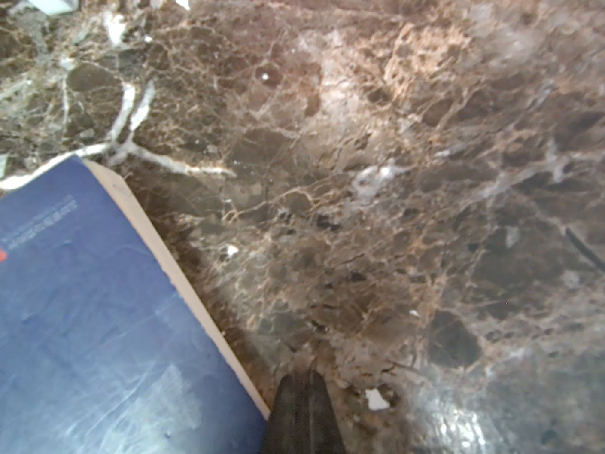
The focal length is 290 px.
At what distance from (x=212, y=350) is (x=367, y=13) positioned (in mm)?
122

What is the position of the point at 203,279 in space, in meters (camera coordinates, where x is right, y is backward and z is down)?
(-0.037, -0.107, 0.018)

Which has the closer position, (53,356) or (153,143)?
(53,356)

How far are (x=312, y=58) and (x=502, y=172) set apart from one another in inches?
2.99

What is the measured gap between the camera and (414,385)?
9.6 centimetres

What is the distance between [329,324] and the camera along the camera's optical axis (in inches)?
3.95

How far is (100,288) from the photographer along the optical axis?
0.297 feet

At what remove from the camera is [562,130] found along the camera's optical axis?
0.313 ft

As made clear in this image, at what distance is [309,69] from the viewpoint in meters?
0.11

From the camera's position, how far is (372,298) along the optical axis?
9.9 centimetres

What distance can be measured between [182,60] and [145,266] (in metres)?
0.08

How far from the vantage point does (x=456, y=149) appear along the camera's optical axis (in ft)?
0.33

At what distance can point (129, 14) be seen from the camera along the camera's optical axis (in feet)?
0.39

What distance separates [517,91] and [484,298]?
66 millimetres

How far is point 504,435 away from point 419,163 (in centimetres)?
8.5

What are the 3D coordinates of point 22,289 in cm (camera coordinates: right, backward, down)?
(-8.9, -9.0, 1.9)

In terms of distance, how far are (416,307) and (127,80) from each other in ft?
0.45

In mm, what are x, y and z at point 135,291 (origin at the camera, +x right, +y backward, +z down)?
(-53, -90, 19)

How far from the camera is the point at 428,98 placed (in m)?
0.10

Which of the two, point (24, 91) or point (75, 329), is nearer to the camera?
point (75, 329)
